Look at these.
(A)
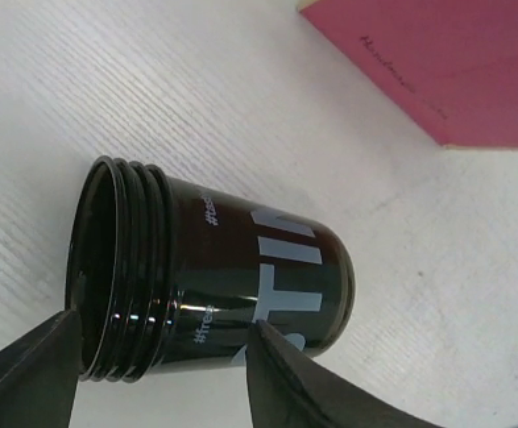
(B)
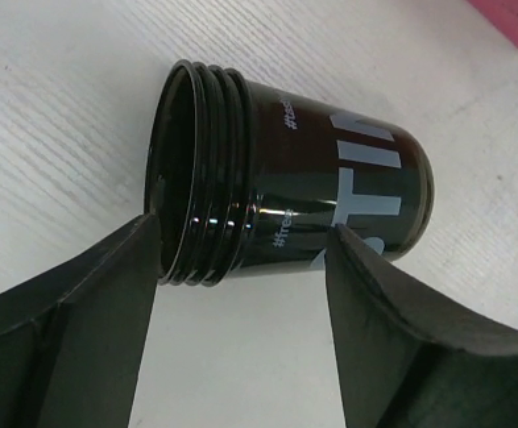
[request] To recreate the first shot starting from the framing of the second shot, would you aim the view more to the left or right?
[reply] right
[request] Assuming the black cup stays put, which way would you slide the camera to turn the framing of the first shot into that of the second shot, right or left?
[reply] left
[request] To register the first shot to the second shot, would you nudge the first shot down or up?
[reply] up
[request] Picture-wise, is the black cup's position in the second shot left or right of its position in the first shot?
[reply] right
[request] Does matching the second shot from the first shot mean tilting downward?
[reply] yes
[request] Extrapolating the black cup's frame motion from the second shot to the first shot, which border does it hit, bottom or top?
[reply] bottom
